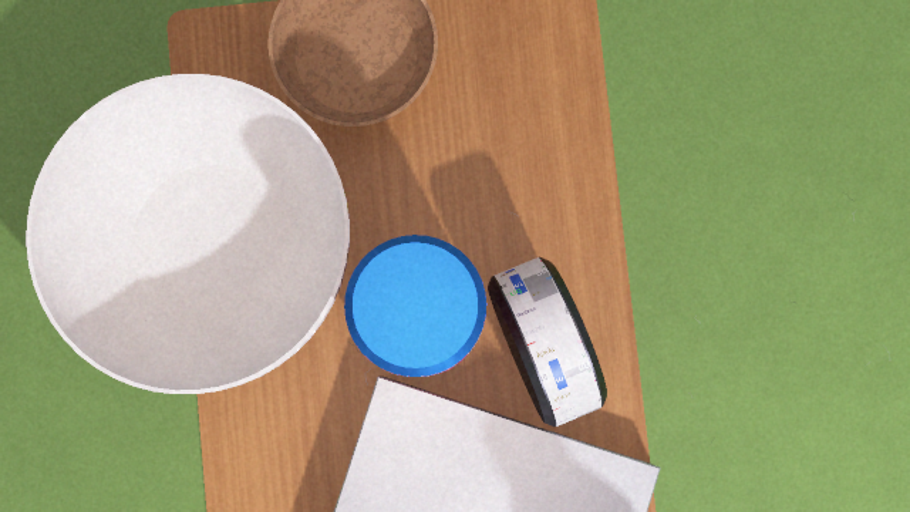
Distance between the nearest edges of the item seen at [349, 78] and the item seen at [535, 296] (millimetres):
104
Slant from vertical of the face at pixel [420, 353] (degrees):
90
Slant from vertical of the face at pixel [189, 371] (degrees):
30
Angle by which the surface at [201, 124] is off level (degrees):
51
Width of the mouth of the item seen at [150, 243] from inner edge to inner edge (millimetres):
160
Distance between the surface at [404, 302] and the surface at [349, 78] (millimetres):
179
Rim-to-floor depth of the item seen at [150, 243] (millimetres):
64
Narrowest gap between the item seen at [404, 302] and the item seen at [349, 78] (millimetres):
74
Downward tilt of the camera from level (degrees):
85
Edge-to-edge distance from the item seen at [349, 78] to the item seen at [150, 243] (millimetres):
15
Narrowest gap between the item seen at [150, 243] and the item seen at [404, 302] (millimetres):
9
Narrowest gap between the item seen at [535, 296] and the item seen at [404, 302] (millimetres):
5
